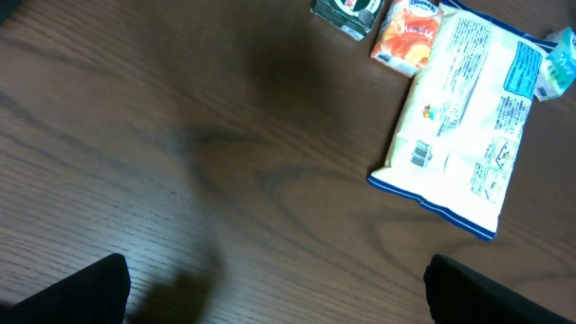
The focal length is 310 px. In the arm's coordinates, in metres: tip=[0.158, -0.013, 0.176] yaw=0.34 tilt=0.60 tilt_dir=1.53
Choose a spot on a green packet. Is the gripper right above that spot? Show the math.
Green packet: pixel (349, 9)
Where the gripper would land: (220, 220)
Offset right in the image ≈ 0.112 m
Offset up in the image ≈ 0.198 m
Image right, in the arm's axes = (cos(yaw), sin(yaw)) = (cos(0.34), sin(0.34)) = (0.943, 0.333)
Image up, in the arm's axes = (-sin(yaw), cos(yaw)) = (-0.333, 0.943)
Move = offset right × image right + offset up × image up = 0.112 × (0.943, 0.333) + 0.198 × (-0.333, 0.943) = (0.040, 0.224) m
New position = tip + move = (0.158, -0.013) + (0.040, 0.224) = (0.198, 0.211) m
Length of the move = √(0.040² + 0.224²) = 0.228 m
Lined up (within 0.02 m)? 0.228 ≥ 0.02, so no
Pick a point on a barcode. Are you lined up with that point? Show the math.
Barcode: pixel (420, 155)
Where the gripper would land: (220, 220)
Offset right in the image ≈ 0.185 m
Offset up in the image ≈ 0.062 m
Image right, in the arm's axes = (cos(yaw), sin(yaw)) = (cos(0.34), sin(0.34)) = (0.943, 0.333)
Image up, in the arm's axes = (-sin(yaw), cos(yaw)) = (-0.333, 0.943)
Move = offset right × image right + offset up × image up = 0.185 × (0.943, 0.333) + 0.062 × (-0.333, 0.943) = (0.154, 0.120) m
New position = tip + move = (0.158, -0.013) + (0.154, 0.120) = (0.312, 0.107) m
Length of the move = √(0.154² + 0.120²) = 0.195 m
Lined up (within 0.02 m)? 0.195 ≥ 0.02, so no
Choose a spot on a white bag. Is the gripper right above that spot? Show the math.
White bag: pixel (446, 169)
Where the gripper would land: (220, 220)
Offset right in the image ≈ 0.208 m
Offset up in the image ≈ 0.048 m
Image right, in the arm's axes = (cos(yaw), sin(yaw)) = (cos(0.34), sin(0.34)) = (0.943, 0.333)
Image up, in the arm's axes = (-sin(yaw), cos(yaw)) = (-0.333, 0.943)
Move = offset right × image right + offset up × image up = 0.208 × (0.943, 0.333) + 0.048 × (-0.333, 0.943) = (0.180, 0.115) m
New position = tip + move = (0.158, -0.013) + (0.180, 0.115) = (0.338, 0.102) m
Length of the move = √(0.180² + 0.115²) = 0.214 m
Lined up (within 0.02 m)? 0.214 ≥ 0.02, so no
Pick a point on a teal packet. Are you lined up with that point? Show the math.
Teal packet: pixel (558, 68)
Where the gripper would land: (220, 220)
Offset right in the image ≈ 0.367 m
Offset up in the image ≈ 0.167 m
Image right, in the arm's axes = (cos(yaw), sin(yaw)) = (cos(0.34), sin(0.34)) = (0.943, 0.333)
Image up, in the arm's axes = (-sin(yaw), cos(yaw)) = (-0.333, 0.943)
Move = offset right × image right + offset up × image up = 0.367 × (0.943, 0.333) + 0.167 × (-0.333, 0.943) = (0.290, 0.280) m
New position = tip + move = (0.158, -0.013) + (0.290, 0.280) = (0.448, 0.267) m
Length of the move = √(0.290² + 0.280²) = 0.403 m
Lined up (within 0.02 m)? 0.403 ≥ 0.02, so no
